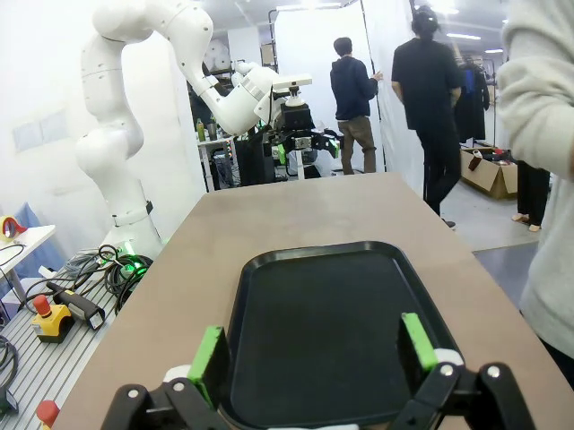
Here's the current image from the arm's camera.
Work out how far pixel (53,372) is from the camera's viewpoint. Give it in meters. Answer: Looks like 0.49 m.
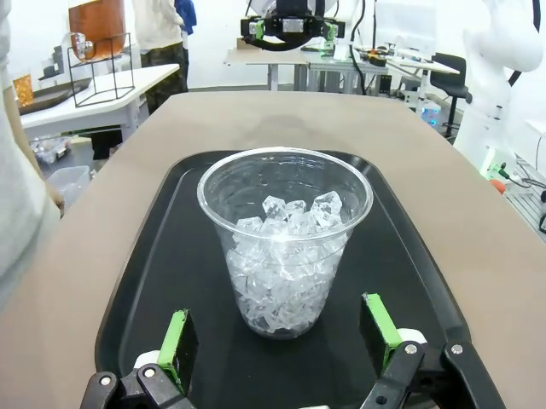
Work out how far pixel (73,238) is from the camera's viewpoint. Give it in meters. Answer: Looks like 0.28 m.
